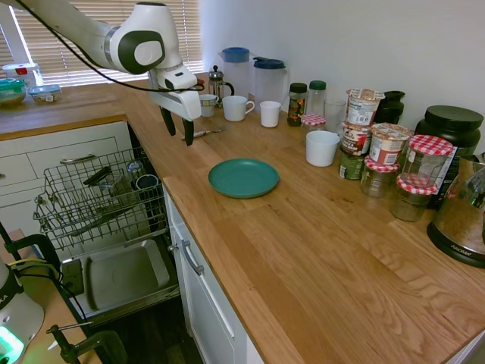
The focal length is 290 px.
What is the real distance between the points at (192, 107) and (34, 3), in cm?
34.3
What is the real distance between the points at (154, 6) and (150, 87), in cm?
23.0
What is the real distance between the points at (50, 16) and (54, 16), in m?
0.008
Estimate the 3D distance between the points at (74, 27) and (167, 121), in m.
0.31
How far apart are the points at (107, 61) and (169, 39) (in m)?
0.14
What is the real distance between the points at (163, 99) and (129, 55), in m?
0.19
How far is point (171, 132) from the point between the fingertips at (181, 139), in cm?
4.2
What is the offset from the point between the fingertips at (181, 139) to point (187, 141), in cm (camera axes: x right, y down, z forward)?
2.7, 1.1, -4.7
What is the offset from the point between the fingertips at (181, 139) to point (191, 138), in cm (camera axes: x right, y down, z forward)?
3.7, 0.2, -4.4
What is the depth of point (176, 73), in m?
0.70
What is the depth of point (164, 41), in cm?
65.7
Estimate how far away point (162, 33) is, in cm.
64.7
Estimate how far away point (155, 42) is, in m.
0.62
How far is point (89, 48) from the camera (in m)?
0.64
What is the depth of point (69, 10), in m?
0.58
